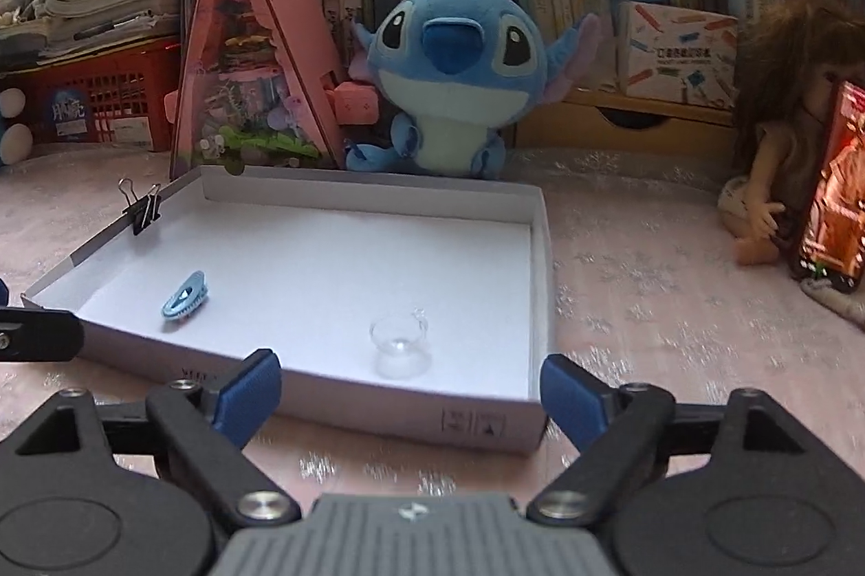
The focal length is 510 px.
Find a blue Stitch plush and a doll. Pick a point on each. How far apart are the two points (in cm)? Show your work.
Blue Stitch plush: pixel (457, 56), depth: about 36.7 cm
Doll: pixel (801, 49), depth: about 30.8 cm
Difference across the image: about 28.2 cm
Depth difference = 36.7 - 30.8 = 5.9 cm
Total distance = sqrt(difference across the image^2 + depth difference^2) = sqrt(28.2^2 + 5.9^2) = 28.8 cm
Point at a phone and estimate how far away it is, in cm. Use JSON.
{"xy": [839, 223], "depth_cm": 30.5}
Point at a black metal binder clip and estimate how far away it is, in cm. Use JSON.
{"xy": [144, 208], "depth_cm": 35.6}
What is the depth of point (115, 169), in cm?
51.3
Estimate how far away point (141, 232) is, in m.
0.360
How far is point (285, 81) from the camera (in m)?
0.424
